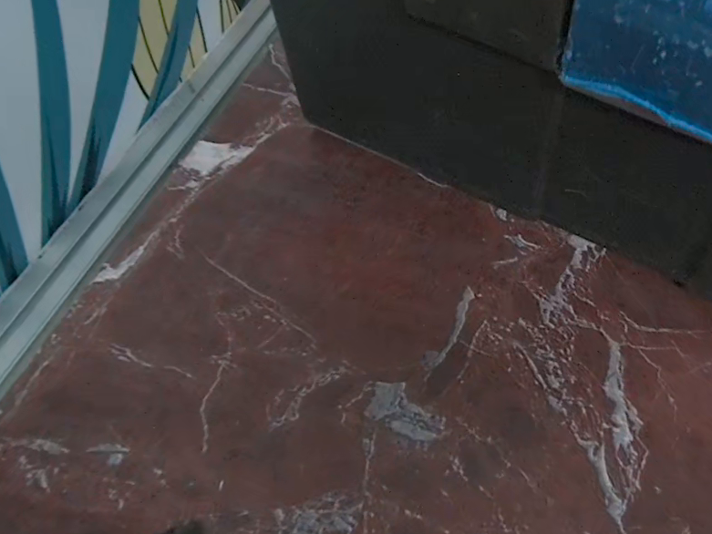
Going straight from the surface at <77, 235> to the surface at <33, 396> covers twelve centimetres.
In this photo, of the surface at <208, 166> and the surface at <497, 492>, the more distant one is the surface at <208, 166>.
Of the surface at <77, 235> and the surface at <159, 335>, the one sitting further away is the surface at <77, 235>.
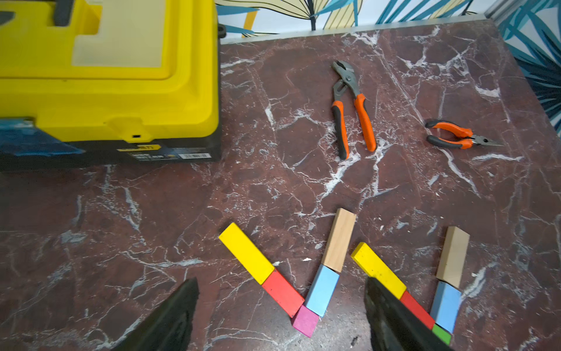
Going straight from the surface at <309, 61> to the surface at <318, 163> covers twenty-one centimetres.
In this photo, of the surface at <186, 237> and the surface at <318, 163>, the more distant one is the surface at <318, 163>.
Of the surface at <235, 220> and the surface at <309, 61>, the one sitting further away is the surface at <309, 61>.
